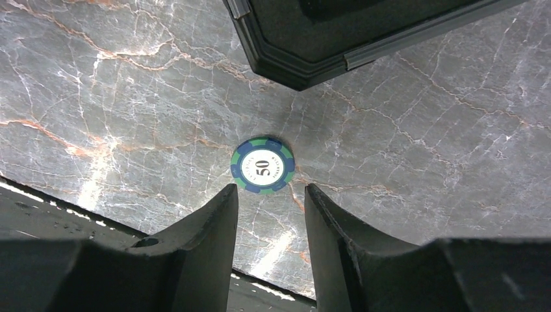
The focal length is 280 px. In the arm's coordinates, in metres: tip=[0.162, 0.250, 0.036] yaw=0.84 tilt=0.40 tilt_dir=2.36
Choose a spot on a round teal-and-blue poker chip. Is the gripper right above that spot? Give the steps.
Round teal-and-blue poker chip: pixel (262, 160)
Spot straight below the gripper: (270, 162)
Gap right in the image ~ -0.005 m
Gap up in the image ~ 0.002 m
Image right, in the arm's axes = (cos(yaw), sin(yaw)) = (cos(0.84), sin(0.84)) = (0.667, 0.745)
Image up, in the arm's axes = (-sin(yaw), cos(yaw)) = (-0.745, 0.667)
Move = gap right * image right + gap up * image up = -0.005 * (0.667, 0.745) + 0.002 * (-0.745, 0.667) = (-0.005, -0.002) m
Goal = tip + move = (0.162, 0.250) + (-0.005, -0.002) = (0.157, 0.248) m
Distance to move = sqrt((-0.005)**2 + (-0.002)**2) = 0.005 m
Lined up (within 0.02 m)? 0.005 < 0.02, so yes
